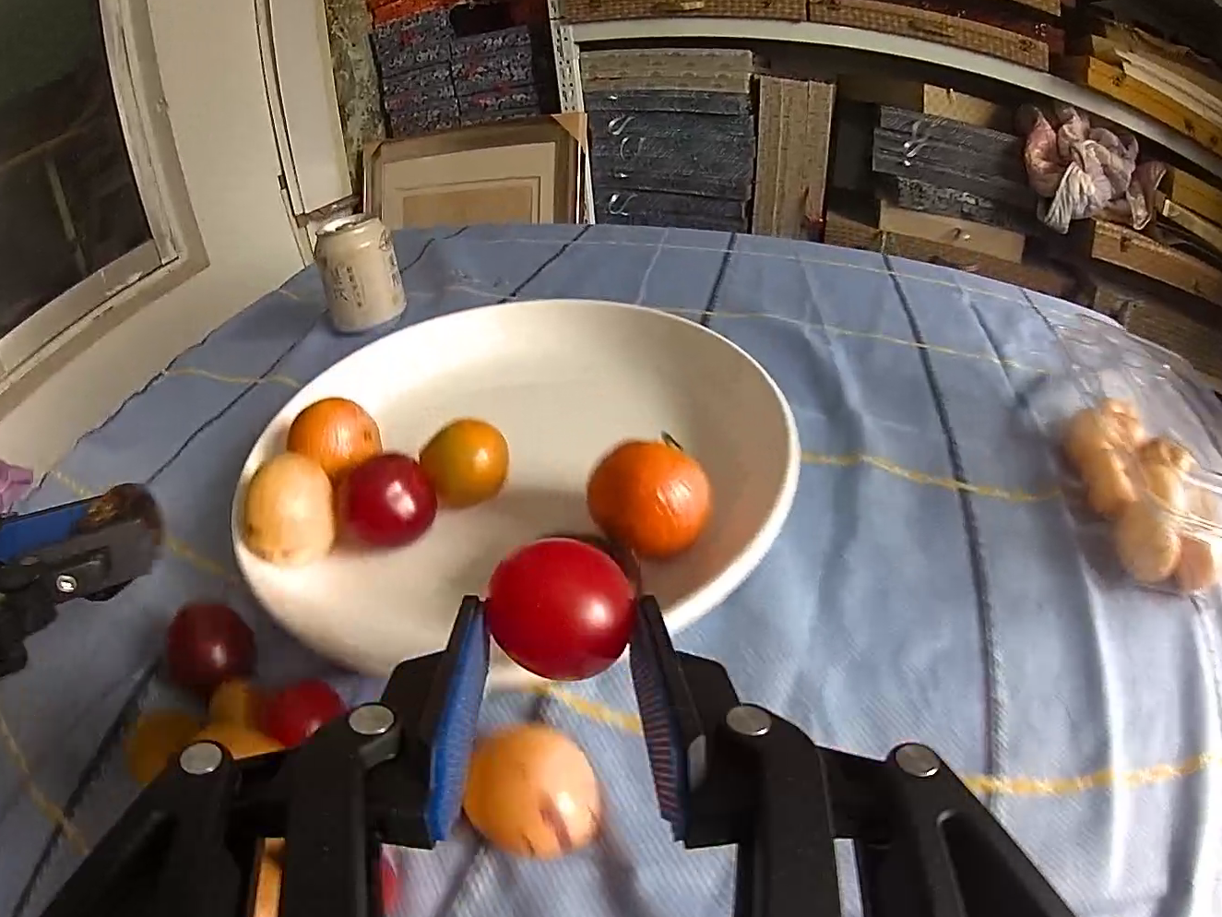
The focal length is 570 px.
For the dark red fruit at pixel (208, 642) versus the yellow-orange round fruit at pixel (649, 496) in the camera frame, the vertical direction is down.
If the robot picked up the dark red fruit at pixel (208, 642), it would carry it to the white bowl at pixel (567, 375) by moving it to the right in the frame.
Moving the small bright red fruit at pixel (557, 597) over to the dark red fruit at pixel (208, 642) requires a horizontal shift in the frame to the left.
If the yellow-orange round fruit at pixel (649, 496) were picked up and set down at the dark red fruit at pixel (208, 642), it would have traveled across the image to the left.
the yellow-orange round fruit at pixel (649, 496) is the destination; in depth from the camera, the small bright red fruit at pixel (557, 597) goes farther
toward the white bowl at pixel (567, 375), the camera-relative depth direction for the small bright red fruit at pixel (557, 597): farther
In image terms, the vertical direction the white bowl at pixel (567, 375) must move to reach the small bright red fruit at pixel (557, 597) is down.
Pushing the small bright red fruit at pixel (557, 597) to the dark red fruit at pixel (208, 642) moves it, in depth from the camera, farther
